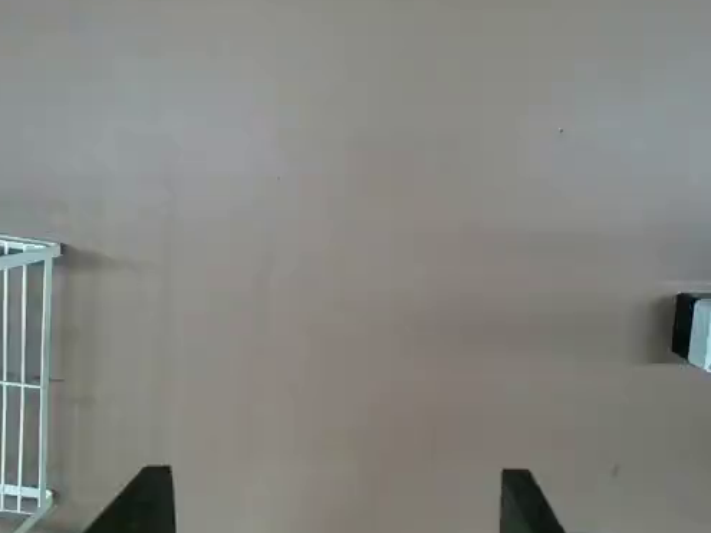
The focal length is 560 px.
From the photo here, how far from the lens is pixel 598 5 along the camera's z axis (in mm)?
571

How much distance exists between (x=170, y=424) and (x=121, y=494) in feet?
1.85

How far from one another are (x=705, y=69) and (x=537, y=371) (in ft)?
1.19

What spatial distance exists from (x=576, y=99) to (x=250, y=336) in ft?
1.42

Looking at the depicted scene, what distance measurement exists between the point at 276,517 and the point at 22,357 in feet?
1.14

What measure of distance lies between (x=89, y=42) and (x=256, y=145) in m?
0.20

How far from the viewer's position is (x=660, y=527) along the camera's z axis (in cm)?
65.2

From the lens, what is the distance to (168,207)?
1.992 ft

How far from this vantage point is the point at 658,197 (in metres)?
0.60

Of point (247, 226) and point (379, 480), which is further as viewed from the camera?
point (379, 480)

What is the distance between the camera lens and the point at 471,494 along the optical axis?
0.65 meters

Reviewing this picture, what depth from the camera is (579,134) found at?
1.932 ft

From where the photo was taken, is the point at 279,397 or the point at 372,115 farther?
the point at 279,397

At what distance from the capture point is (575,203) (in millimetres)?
599

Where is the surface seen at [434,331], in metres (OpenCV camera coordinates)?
(0.089, 0.073, 0.622)

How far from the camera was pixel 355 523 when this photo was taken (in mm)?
657

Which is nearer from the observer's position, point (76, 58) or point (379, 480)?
point (76, 58)

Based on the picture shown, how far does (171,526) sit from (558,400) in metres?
0.58

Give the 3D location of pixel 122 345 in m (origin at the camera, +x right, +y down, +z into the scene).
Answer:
(-0.262, 0.090, 0.630)

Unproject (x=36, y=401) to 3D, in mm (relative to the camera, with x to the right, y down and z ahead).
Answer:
(-367, 156, 640)

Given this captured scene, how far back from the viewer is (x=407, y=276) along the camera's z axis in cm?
61.3
